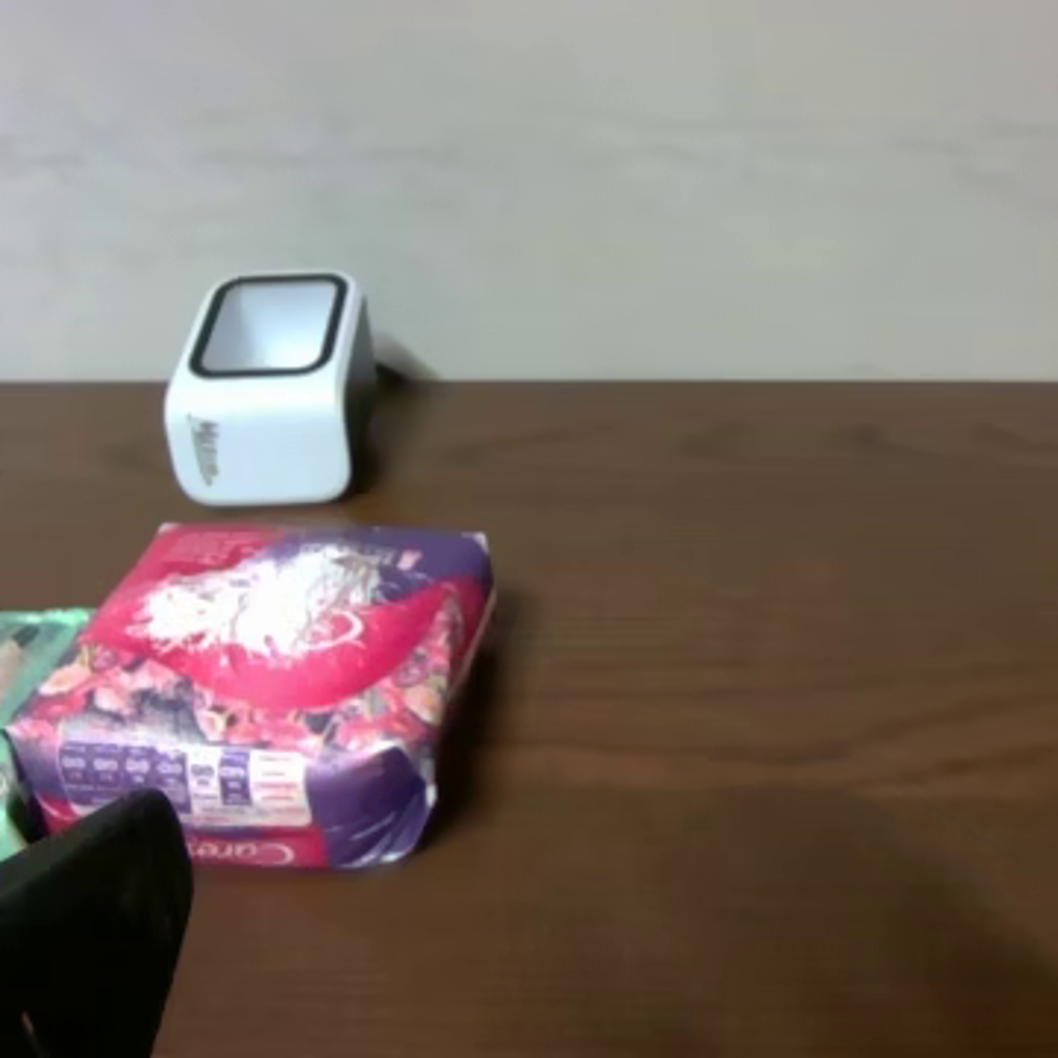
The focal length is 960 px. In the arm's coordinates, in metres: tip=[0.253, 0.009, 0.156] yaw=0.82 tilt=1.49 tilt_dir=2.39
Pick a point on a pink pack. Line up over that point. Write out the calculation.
Pink pack: at (245, 692)
Spot straight below the gripper: below the image
Offset right in the image ≈ -0.124 m
Offset up in the image ≈ 0.151 m
Image right, in the arm's axes = (cos(yaw), sin(yaw)) = (cos(0.82), sin(0.82)) = (0.682, 0.731)
Image up, in the arm's axes = (-sin(yaw), cos(yaw)) = (-0.731, 0.682)
Move = offset right × image right + offset up × image up = -0.124 × (0.682, 0.731) + 0.151 × (-0.731, 0.682) = (-0.195, 0.012) m
New position = tip + move = (0.253, 0.009) + (-0.195, 0.012) = (0.058, 0.021) m
Length of the move = √((-0.195)² + 0.012²) = 0.195 m
Lined up already (within 0.02 m)? 0.195 ≥ 0.02, so no
